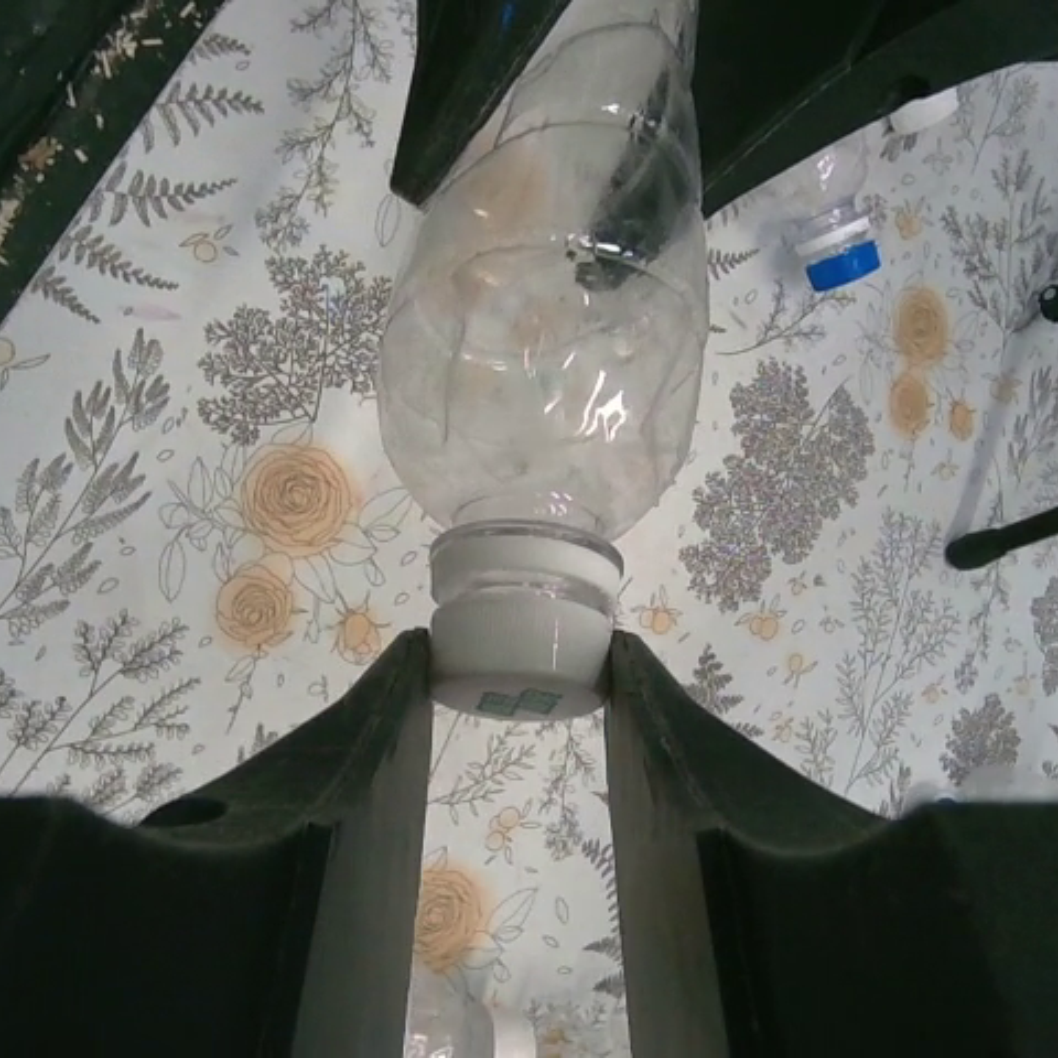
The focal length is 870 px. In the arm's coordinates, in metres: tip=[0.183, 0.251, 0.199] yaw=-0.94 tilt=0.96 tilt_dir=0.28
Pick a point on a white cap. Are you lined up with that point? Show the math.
White cap: at (525, 640)
Where the gripper would land if lowered straight down: (521, 650)
Gap right in the picture ≈ -0.009 m
Gap up in the picture ≈ 0.005 m
Picture right, in the arm's axes = (cos(yaw), sin(yaw)) = (cos(-0.94), sin(-0.94)) = (0.590, -0.808)
Picture up, in the arm's axes = (-sin(yaw), cos(yaw)) = (0.808, 0.590)
Move = gap right · picture right + gap up · picture up = -0.009 · (0.590, -0.808) + 0.005 · (0.808, 0.590) = (-0.001, 0.010) m
Target = tip + move = (0.183, 0.251) + (-0.001, 0.010) = (0.182, 0.261) m
Distance to move = √((-0.001)² + 0.010²) = 0.010 m
Lined up (within 0.02 m)? 0.010 < 0.02, so yes
